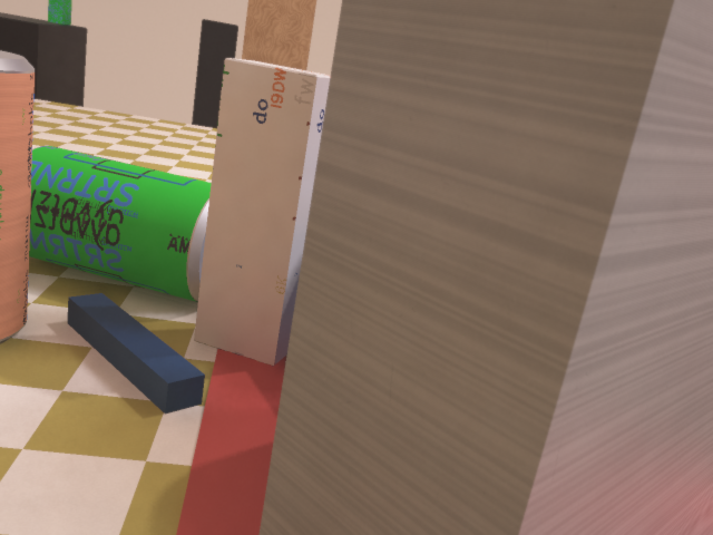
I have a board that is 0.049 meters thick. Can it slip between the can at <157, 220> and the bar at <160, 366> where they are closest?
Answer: no
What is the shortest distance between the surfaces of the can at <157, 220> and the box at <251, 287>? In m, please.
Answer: 0.015
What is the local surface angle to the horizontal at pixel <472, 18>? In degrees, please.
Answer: 90
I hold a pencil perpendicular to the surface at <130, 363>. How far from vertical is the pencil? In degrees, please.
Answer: 90
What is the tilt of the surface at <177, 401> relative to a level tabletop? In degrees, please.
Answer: 90
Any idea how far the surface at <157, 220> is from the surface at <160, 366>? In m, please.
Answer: 0.099
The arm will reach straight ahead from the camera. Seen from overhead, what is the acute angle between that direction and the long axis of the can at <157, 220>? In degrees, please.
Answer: 78
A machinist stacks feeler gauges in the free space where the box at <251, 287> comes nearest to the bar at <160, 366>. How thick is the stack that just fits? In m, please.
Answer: 0.027
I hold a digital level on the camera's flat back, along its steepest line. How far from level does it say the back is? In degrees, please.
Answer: 73
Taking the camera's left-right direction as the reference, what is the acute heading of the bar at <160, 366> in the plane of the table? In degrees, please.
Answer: 46
